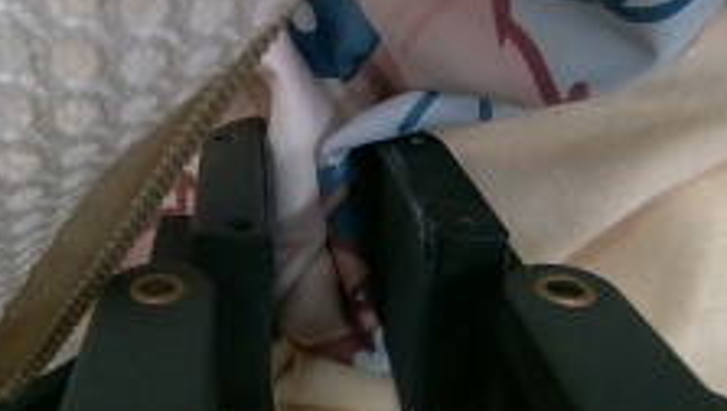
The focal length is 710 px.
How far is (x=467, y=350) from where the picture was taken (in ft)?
0.279

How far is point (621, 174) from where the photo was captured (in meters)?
0.116

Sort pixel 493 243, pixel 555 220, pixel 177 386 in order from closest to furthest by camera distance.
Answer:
pixel 177 386 < pixel 493 243 < pixel 555 220

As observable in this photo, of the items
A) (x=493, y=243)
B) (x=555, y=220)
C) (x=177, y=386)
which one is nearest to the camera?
(x=177, y=386)

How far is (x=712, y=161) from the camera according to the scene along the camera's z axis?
131mm

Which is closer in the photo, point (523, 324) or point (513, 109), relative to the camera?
point (523, 324)

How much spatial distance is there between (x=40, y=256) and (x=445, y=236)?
0.148 ft

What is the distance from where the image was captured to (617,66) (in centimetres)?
12.9

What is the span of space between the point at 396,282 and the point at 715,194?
6.2 cm

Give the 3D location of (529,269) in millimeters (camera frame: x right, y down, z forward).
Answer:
(17, 7, 80)

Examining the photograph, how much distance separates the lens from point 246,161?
96 mm

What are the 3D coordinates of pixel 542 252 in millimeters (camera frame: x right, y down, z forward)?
(26, 7, 112)

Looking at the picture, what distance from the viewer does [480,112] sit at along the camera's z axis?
11.7 centimetres

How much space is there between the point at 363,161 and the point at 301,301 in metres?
0.024

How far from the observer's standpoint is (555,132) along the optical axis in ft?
0.386

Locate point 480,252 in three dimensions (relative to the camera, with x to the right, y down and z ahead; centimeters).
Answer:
(1.2, 0.5, 8.1)

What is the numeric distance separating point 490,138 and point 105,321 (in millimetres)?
71

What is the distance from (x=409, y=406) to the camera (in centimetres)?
9.0

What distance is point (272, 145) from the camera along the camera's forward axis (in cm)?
10.6

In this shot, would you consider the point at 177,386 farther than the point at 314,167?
No

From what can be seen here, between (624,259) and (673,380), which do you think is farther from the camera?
(624,259)

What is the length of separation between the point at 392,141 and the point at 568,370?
0.154ft

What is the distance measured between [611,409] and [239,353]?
4.1cm
